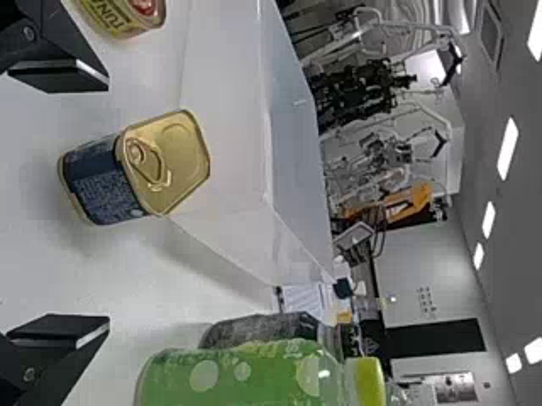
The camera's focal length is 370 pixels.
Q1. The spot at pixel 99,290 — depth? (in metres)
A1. The depth is 0.222m.

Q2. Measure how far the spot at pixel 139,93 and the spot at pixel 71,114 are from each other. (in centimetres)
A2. Close to 8.5cm.

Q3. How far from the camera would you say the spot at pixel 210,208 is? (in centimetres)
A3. Around 29.3cm.

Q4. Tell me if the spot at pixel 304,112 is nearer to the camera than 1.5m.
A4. Yep.

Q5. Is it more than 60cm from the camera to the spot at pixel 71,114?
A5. Nope.

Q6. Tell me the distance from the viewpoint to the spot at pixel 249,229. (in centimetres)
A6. Somewhere near 32.3cm.

